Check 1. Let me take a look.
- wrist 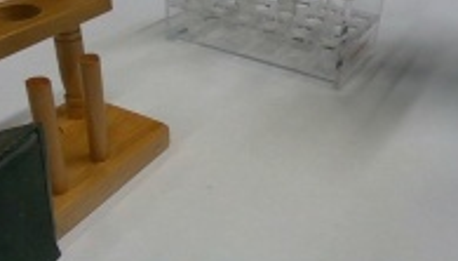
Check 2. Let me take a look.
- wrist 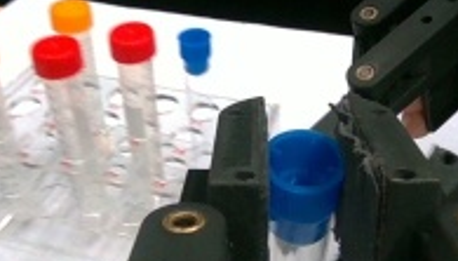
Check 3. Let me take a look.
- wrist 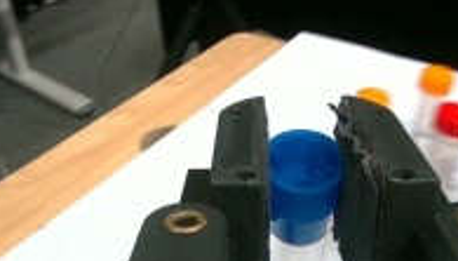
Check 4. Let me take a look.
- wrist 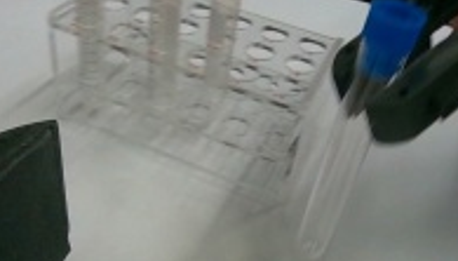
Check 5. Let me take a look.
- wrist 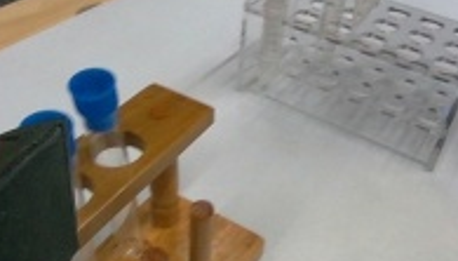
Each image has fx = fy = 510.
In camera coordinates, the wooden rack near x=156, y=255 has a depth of 7 inches.
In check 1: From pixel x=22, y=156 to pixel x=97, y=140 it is 7 inches.
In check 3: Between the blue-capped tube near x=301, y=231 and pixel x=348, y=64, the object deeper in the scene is pixel x=348, y=64.
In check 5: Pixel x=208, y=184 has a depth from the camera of 12 inches.
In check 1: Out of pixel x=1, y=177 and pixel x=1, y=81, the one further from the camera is pixel x=1, y=81.
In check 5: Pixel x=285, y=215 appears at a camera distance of 12 inches.
